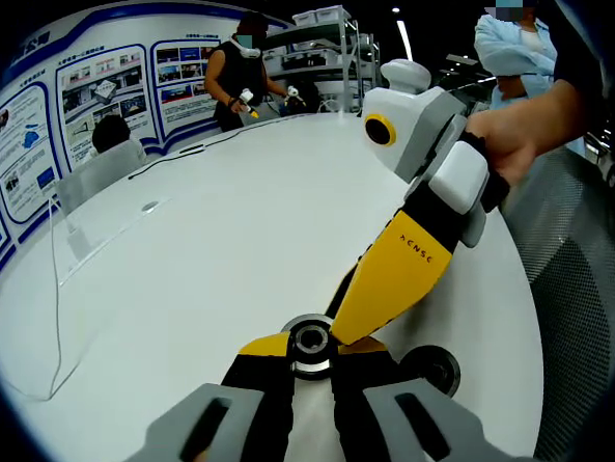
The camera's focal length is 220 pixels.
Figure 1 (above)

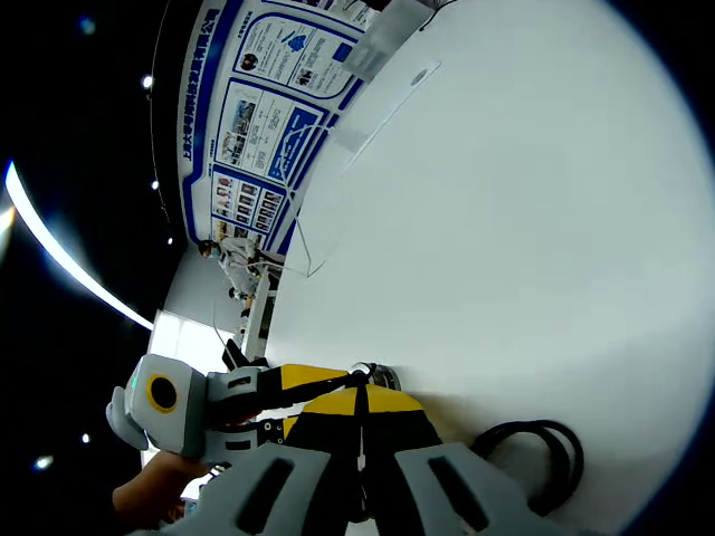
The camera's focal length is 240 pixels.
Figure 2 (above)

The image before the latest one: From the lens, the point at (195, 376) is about 4.4 inches away.
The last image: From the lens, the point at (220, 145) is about 80.3 inches away.
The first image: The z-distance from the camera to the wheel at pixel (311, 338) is 4.8 inches.
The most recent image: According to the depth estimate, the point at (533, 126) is 3.4 inches from the camera.
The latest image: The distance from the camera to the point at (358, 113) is 23.9 inches.
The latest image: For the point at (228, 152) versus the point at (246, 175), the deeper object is the point at (246, 175).
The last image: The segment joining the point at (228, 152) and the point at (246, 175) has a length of 16.3 inches.
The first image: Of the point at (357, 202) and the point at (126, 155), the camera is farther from the point at (126, 155).
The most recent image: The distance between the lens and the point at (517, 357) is 2.9 inches.
